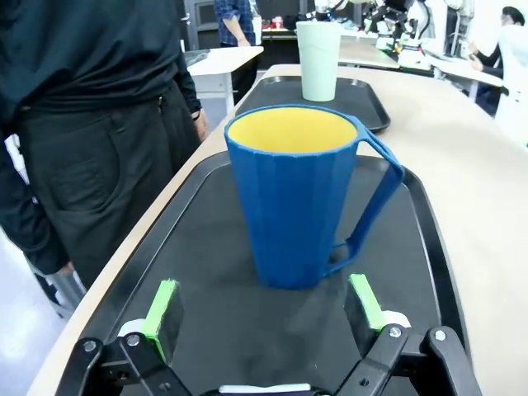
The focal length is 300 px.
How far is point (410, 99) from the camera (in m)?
0.60
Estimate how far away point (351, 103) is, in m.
0.56
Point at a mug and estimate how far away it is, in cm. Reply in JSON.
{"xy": [301, 194], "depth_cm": 15.7}
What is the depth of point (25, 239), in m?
0.31
